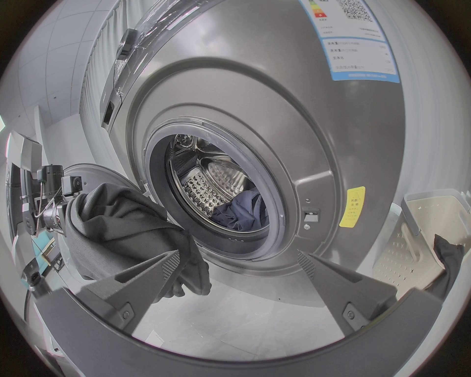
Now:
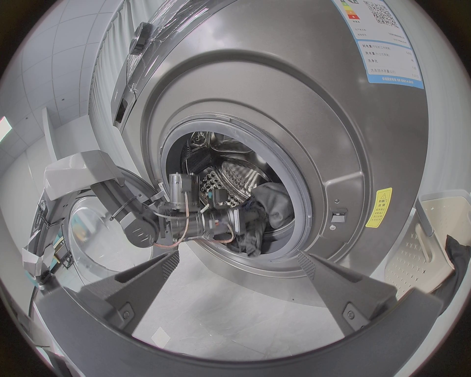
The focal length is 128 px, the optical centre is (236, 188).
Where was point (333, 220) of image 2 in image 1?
[306, 220]
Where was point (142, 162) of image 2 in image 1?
[128, 163]
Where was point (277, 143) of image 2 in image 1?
[247, 145]
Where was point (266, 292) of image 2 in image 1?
[253, 292]
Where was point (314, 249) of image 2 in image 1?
[292, 249]
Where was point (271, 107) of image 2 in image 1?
[240, 111]
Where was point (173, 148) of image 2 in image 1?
[156, 150]
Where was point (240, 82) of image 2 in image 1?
[212, 87]
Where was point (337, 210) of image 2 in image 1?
[309, 210]
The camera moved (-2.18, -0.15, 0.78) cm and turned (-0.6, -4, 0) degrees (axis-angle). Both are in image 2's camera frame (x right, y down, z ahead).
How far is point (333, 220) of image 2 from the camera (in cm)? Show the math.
Match in image 1: (306, 220)
Lens distortion: too large to triangulate
Depth by eye ~ 13.6 cm
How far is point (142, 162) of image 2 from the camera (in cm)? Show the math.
Match in image 1: (128, 163)
Lens distortion: too large to triangulate
Depth by eye ~ 30.3 cm
